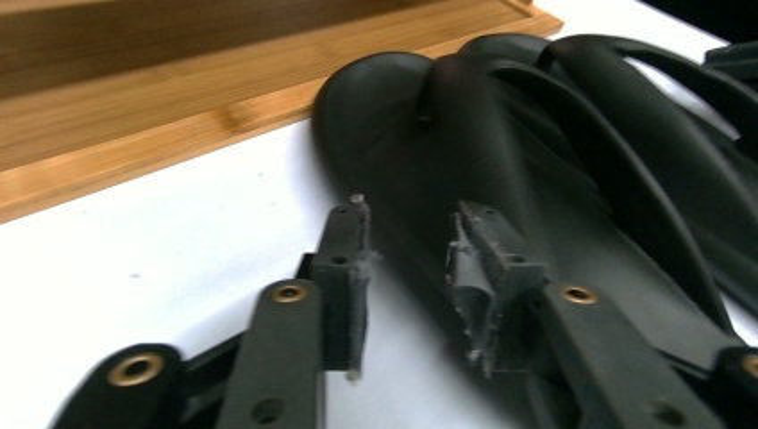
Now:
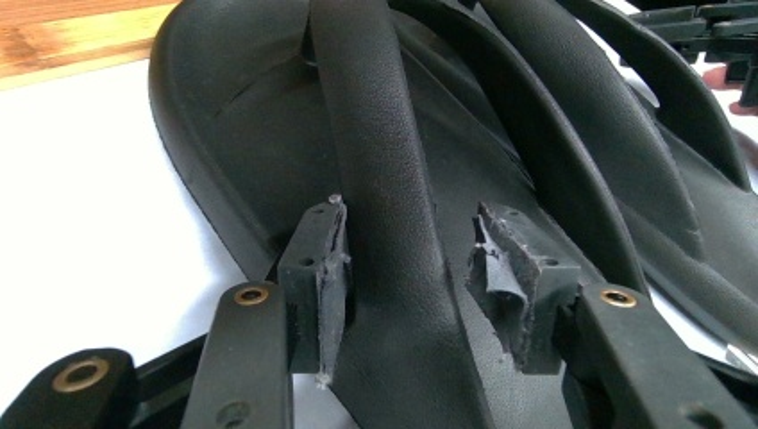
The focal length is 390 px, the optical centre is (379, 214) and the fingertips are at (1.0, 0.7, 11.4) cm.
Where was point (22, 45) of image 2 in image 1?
[229, 119]
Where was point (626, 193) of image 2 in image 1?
[704, 215]
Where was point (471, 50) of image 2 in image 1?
[552, 105]
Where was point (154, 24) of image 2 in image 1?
[309, 95]
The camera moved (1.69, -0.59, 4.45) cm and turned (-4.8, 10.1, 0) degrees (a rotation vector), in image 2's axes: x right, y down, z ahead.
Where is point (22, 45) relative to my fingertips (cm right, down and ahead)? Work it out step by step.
In image 1: (229, 119)
Lens distortion: small
Without the rotation = (229, 119) rotated by (4.8, -10.1, 0) degrees = (138, 73)
Shift in x = 138 − 22 = 116 px
Pixels from centre = 138 − 379 = -241 px
Depth = (focal length × move right − pixels from centre × move ahead) ÷ shift = (390 × 1.69 − (-241) × 4.45) ÷ 116 = (659.1 − (-1072.45)) ÷ 116 = 1731.55 ÷ 116 = 14.9 cm
Right of the camera ≈ -13.8 cm
Down from the camera ≈ -6.5 cm
Offset = (right, down, depth) − fingertips = (-13.8, -6.5, 14.9) − (1.0, 0.7, 11.4) = (-14.8, -7.2, 3.5) cm
Between the fingers? no
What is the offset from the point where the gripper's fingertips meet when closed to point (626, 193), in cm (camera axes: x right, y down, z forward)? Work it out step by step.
In image 1: (704, 215)
Lens distortion: small, but the point shifts too little to triangulate reliably
Depth by eye ≈ 17.5 cm
Right of the camera = (x − centre x) × depth ÷ focal length = (626 − 379) × 17.5 ÷ 390 = 11.1 cm
Down from the camera = (y − centre y) × depth ÷ focal length = (193 − 214) × 17.5 ÷ 390 = -0.9 cm
Offset = (right, down, depth) − fingertips = (11.1, -0.9, 17.5) − (1.0, 0.7, 11.4) = (10.1, -1.6, 6.1) cm
Between the fingers? no
